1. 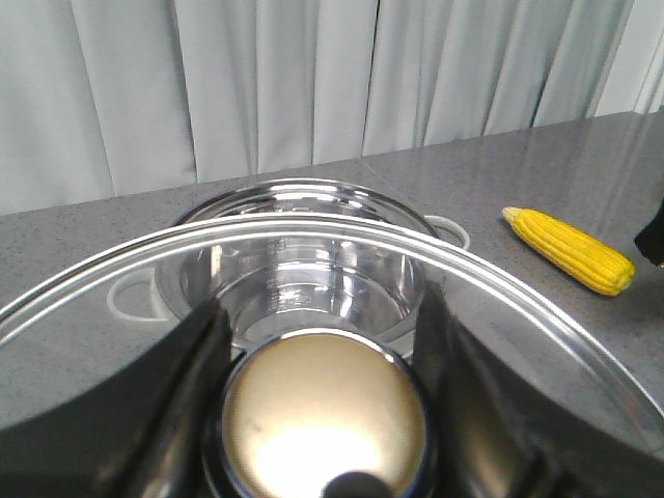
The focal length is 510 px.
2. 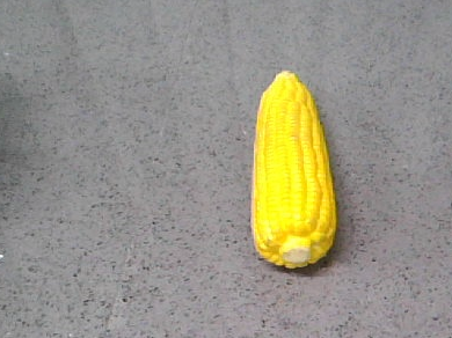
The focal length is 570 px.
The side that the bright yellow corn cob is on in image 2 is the right.
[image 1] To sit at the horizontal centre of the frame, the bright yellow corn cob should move left.
